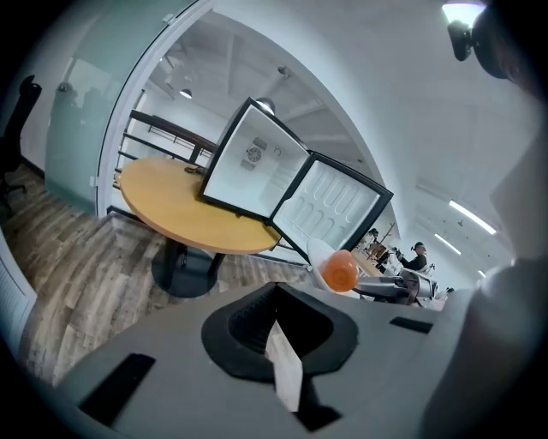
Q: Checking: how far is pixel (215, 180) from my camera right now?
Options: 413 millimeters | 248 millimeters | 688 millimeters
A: 688 millimeters
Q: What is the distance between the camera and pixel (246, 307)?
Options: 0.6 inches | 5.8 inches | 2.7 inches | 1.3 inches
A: 2.7 inches
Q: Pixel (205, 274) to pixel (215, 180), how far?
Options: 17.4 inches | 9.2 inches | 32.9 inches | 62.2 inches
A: 32.9 inches
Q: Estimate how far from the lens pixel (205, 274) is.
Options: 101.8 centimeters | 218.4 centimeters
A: 101.8 centimeters
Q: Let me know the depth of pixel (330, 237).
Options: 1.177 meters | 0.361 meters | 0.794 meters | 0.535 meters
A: 0.535 meters
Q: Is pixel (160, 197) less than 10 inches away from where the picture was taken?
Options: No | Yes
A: No
